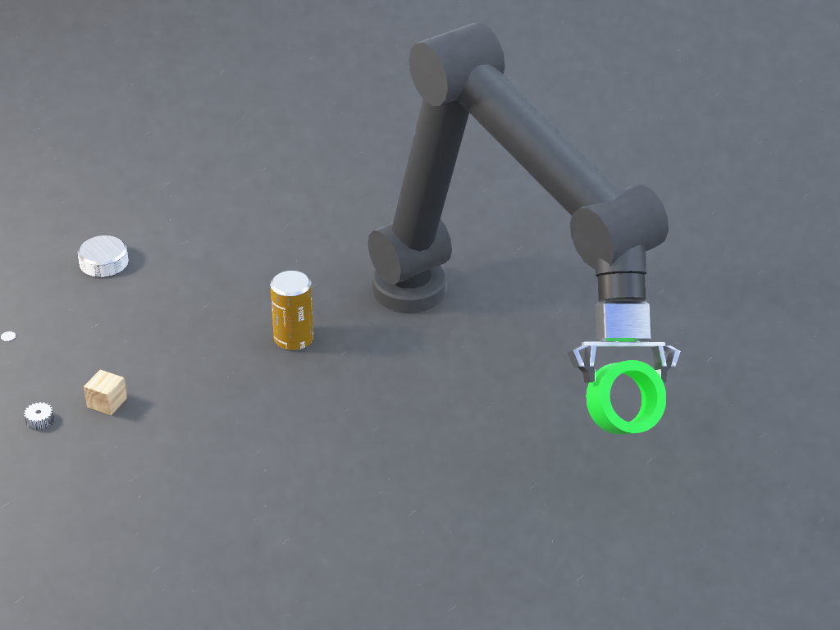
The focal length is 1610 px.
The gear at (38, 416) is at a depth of 2.5m.
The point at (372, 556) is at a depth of 2.3m.
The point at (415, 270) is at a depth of 2.7m.
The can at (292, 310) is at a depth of 2.6m.
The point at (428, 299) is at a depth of 2.7m.
